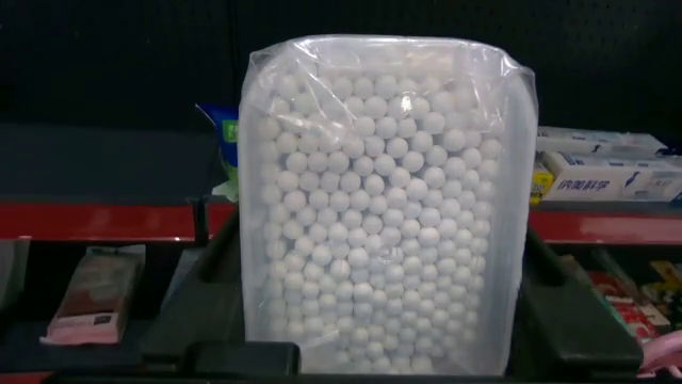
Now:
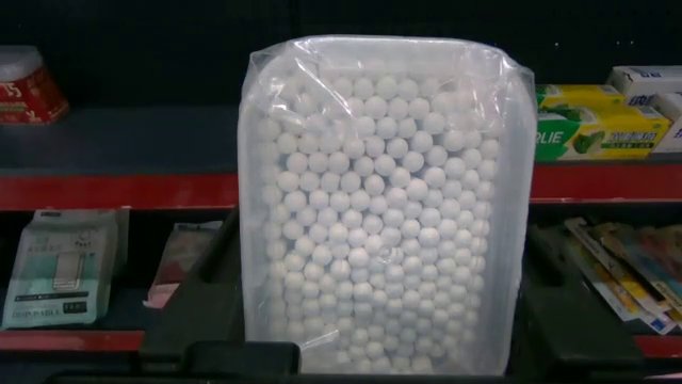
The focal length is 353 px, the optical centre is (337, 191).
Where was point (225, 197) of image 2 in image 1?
[149, 228]
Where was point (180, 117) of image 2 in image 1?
[102, 140]
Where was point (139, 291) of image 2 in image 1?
[36, 326]
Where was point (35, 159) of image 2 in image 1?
out of view
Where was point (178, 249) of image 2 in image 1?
[90, 275]
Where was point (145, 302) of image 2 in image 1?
[43, 338]
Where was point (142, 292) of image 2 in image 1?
[40, 327]
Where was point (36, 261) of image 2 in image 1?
out of view
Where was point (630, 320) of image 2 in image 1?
hidden
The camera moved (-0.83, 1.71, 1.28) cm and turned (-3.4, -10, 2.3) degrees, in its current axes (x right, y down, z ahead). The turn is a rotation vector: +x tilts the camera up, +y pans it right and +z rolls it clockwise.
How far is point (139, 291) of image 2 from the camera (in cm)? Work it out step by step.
Same point in image 1: (36, 326)
Lens distortion: small
With the camera's turn undone = (36, 326) rotated by (3.4, 10, -2.3) degrees = (138, 298)
Parallax in y = 298 - 291 = 7 px, too small to triangulate
Depth ≈ 75.8 cm
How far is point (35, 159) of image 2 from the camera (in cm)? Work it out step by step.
Same point in image 1: out of view, so can't triangulate
Depth ≈ 40.7 cm
